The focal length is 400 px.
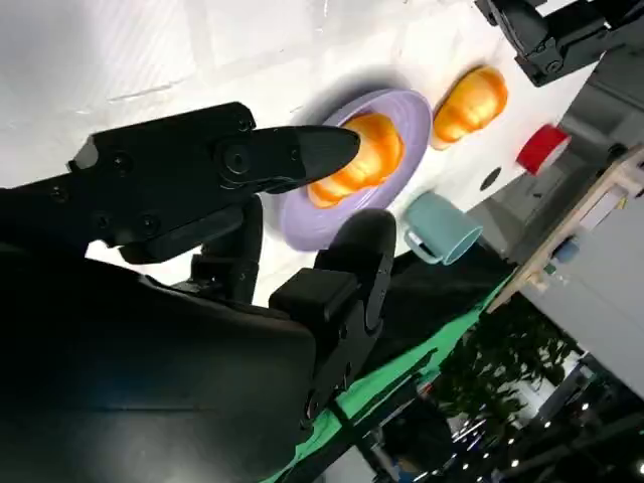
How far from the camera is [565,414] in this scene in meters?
3.962

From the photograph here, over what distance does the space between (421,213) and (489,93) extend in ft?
0.659

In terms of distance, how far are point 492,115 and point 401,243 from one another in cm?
28.3

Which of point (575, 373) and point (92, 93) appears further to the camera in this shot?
point (575, 373)

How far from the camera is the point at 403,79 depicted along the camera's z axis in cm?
37.0

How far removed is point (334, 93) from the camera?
32.3cm

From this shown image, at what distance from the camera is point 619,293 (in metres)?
2.164

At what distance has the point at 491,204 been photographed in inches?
93.52

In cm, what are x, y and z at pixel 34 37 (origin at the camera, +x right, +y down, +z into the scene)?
(-12.9, -9.3, 17.5)

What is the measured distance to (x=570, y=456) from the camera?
403.9cm

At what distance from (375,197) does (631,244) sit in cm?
207.0

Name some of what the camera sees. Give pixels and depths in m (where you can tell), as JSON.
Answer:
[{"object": "plate", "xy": [400, 130]}, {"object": "roll", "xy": [470, 104], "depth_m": 0.428}]

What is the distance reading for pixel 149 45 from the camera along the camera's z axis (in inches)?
8.15

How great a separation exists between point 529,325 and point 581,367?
71.7 centimetres

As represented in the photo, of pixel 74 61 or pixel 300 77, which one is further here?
pixel 300 77

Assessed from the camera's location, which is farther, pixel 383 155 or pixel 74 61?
pixel 383 155

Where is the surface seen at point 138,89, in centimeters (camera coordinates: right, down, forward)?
(-10.3, -8.8, 22.0)

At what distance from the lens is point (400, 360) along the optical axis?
39.39 inches
